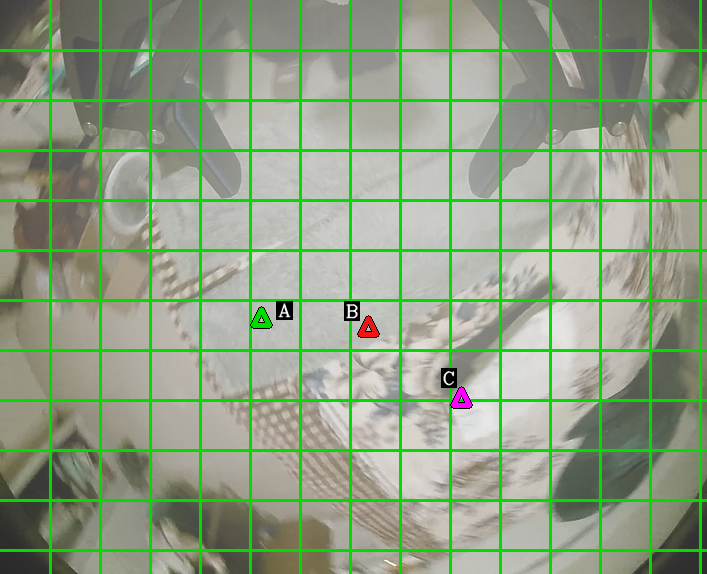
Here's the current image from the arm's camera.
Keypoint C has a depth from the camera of 34.4 centimeters.
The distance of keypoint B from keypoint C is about 17.4 centimeters.
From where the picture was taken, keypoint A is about 37.9 centimeters away.
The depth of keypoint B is 40.0 centimeters.
